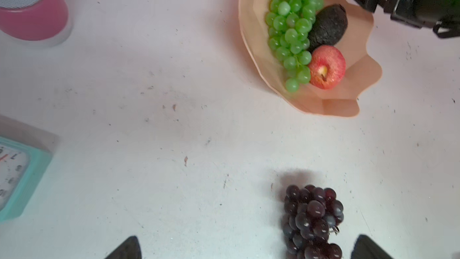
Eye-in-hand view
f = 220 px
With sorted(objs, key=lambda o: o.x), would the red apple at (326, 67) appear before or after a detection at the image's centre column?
after

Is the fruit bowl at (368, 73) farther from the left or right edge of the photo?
left

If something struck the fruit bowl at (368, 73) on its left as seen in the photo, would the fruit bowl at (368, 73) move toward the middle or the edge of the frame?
the edge

